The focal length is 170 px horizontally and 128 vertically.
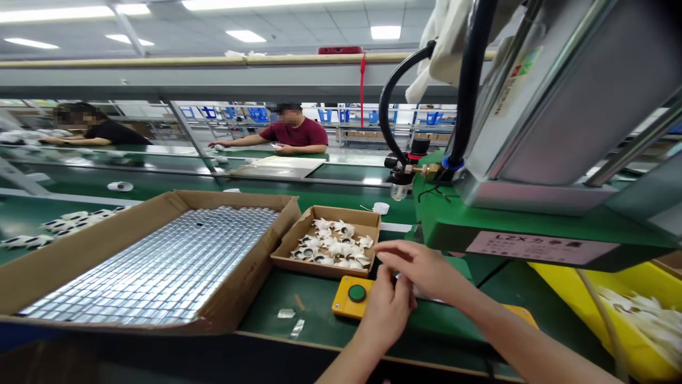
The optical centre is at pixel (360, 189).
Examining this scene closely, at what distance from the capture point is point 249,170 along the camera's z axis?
0.893 meters

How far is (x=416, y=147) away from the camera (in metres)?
0.287

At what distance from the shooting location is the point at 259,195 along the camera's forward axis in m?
0.497

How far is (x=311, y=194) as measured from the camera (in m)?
1.446

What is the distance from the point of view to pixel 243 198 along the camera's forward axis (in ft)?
1.660

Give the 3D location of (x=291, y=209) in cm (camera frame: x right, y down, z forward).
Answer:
(-18.3, 7.1, 44.5)

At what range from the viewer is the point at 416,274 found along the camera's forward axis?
7.96 inches

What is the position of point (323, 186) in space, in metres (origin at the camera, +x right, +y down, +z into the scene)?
(-0.299, -0.028, 1.368)

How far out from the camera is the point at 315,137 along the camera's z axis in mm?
1430

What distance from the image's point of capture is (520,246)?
0.349 feet

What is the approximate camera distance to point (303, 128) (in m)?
1.434
